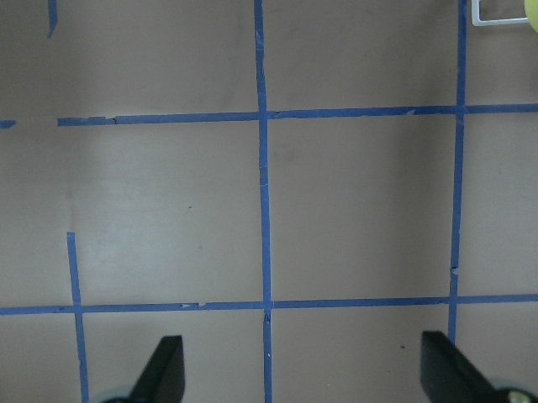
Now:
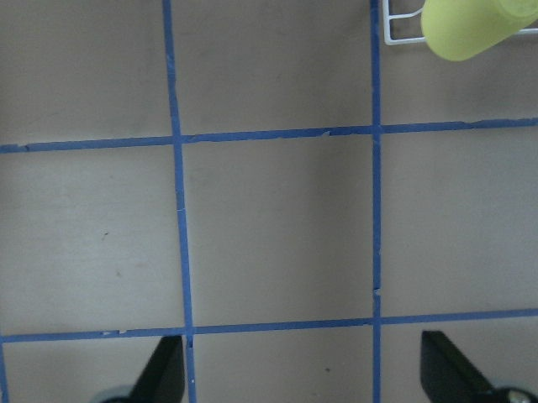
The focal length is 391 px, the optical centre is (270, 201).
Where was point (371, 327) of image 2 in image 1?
[446, 305]
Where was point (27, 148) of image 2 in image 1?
[114, 120]
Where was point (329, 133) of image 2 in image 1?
[413, 112]
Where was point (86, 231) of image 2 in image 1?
[170, 204]
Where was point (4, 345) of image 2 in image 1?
[84, 315]
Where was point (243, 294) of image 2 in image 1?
[321, 270]
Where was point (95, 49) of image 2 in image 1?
[187, 25]
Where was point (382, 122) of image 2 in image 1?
[466, 103]
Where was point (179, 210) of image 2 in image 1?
[262, 185]
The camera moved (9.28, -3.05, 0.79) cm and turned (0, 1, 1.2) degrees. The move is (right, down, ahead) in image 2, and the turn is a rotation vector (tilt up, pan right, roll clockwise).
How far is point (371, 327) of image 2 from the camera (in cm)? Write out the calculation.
Match in image 1: (446, 305)
Lens distortion: small
Corrected for the turn = (446, 305) rotated by (0, -1, -1.2) degrees = (440, 301)
Parallax in x = 440 - 371 = 69 px
Pixels from centre = 440 - 270 = 170 px
Depth = (focal length · move right - pixels from centre · move ahead) / parallax = (391 · 9.28 - 170 · 0.79) / 69 = (3628.48 - 134.3) / 69 = 3494.18 / 69 = 50.6 cm
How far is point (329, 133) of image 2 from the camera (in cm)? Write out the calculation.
Match in image 1: (413, 112)
Lens distortion: small
Corrected for the turn = (413, 112) rotated by (0, -1, -1.2) degrees = (403, 110)
Parallax in x = 403 - 329 = 74 px
Pixels from centre = 403 - 270 = 133 px
Depth = (focal length · move right - pixels from centre · move ahead) / parallax = (391 · 9.28 - 133 · 0.79) / 74 = (3628.48 - 105.07) / 74 = 3523.41 / 74 = 47.6 cm
